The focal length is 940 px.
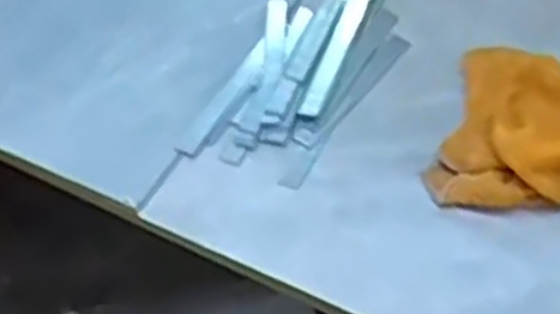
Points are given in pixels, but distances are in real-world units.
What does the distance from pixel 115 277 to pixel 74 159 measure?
559 mm

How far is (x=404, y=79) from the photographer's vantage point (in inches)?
24.92

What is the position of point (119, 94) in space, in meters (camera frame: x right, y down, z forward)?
(-0.106, -0.041, 0.624)

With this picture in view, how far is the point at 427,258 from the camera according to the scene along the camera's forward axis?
1.766ft

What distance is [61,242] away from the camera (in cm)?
113.4

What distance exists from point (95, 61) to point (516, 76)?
278mm

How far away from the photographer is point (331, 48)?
0.63 meters

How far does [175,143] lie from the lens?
59.8 cm

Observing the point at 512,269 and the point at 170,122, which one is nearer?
the point at 512,269

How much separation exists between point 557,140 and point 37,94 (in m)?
0.33

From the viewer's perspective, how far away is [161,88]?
62.5 centimetres

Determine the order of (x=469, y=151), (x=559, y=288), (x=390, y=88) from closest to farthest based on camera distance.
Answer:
(x=559, y=288) < (x=469, y=151) < (x=390, y=88)

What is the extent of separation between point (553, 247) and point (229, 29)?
265mm

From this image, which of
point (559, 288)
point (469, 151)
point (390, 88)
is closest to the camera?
point (559, 288)

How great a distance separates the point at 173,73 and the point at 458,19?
20.3 centimetres

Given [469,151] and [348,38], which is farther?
[348,38]

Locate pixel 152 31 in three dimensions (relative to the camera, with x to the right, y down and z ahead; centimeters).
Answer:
(-8.8, -8.7, 65.6)

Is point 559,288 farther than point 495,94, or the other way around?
point 495,94

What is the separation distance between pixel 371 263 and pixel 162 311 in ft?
2.02

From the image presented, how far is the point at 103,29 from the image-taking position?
65.9cm

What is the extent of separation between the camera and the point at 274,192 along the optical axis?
574 mm

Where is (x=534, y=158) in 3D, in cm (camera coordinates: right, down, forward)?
(14.7, 0.1, 54.3)

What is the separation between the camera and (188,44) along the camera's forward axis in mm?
647
